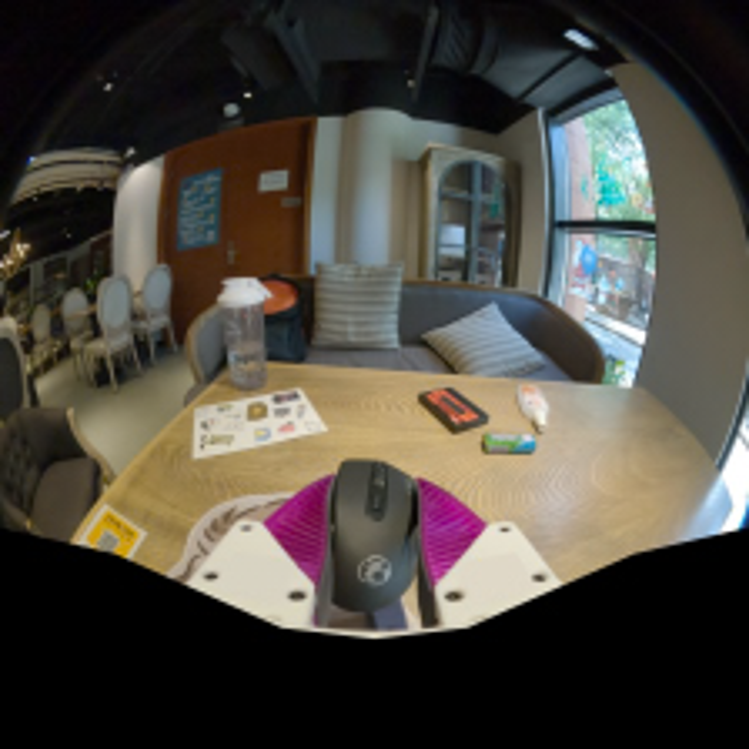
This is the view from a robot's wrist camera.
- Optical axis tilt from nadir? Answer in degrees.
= 65
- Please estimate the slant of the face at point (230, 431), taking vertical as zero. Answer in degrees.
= 90
